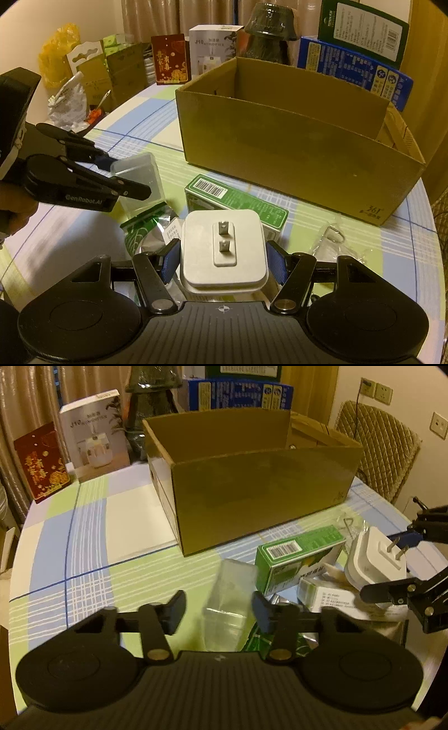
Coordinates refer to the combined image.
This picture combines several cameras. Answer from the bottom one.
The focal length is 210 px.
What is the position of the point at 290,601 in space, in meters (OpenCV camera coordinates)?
(0.085, 0.068, 0.236)

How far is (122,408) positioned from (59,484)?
0.761 feet

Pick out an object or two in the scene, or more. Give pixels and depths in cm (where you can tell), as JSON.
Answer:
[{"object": "checked table", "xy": [92, 534], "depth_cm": 30.6}, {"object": "open cardboard box", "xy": [252, 486], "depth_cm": 25.5}, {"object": "green box", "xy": [300, 556], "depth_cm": 20.7}, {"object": "white humidifier box", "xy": [95, 433], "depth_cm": 34.5}, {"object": "red card", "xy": [41, 464]}, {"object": "clear plastic case", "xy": [229, 598]}]

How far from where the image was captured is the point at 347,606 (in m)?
0.163

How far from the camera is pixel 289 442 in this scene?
45.0 centimetres

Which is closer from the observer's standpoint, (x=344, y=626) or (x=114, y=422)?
(x=344, y=626)

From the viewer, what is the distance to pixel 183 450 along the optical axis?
0.393 metres

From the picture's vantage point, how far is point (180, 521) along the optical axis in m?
0.234

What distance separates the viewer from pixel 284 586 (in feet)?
0.783

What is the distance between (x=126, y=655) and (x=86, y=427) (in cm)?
46.4

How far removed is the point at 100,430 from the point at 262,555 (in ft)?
1.382

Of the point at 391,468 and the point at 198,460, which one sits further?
the point at 391,468

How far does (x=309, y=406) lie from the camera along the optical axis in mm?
773

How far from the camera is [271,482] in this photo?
264 mm

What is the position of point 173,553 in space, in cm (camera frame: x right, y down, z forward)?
(-6.6, 1.2, 28.7)

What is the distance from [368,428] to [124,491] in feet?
3.212

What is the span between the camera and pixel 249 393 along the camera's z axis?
426 mm

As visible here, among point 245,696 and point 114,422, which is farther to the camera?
point 114,422
